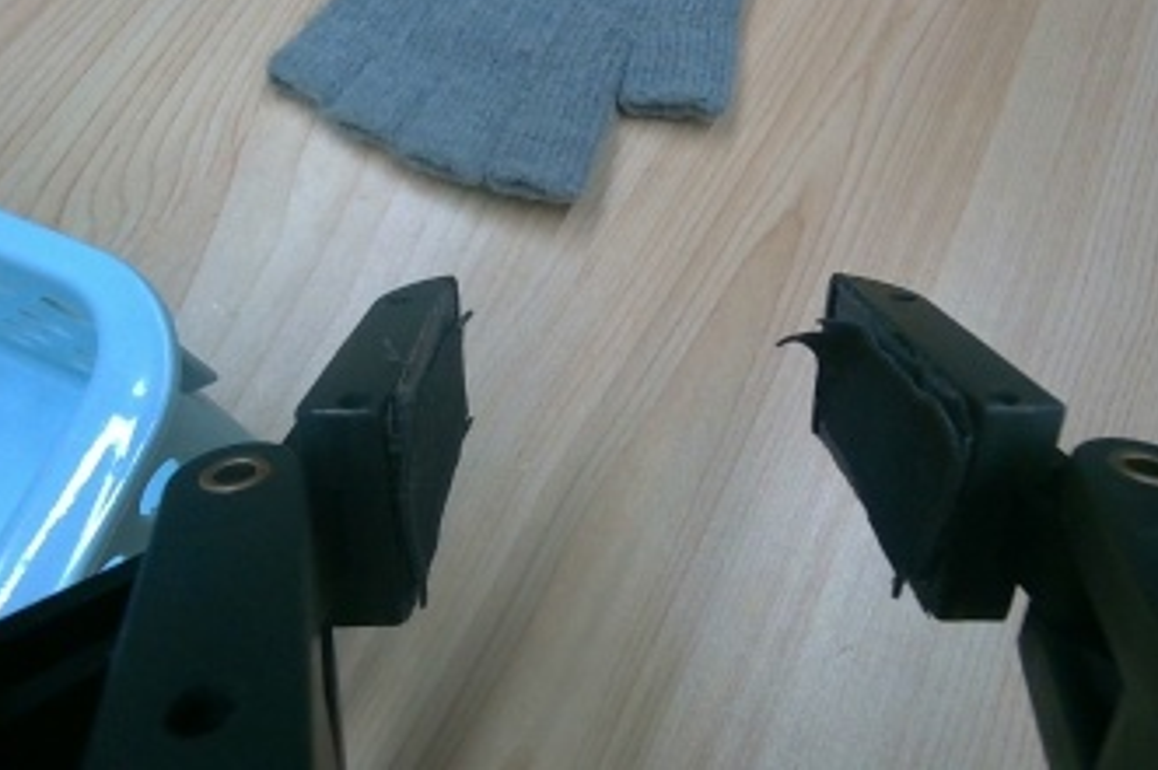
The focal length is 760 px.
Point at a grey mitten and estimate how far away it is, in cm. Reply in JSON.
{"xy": [484, 40], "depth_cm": 20.5}
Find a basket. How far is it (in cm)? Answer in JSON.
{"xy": [15, 358], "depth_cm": 16.9}
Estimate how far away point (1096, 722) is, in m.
0.07
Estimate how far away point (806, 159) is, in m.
0.20
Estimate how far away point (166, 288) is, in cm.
18.2
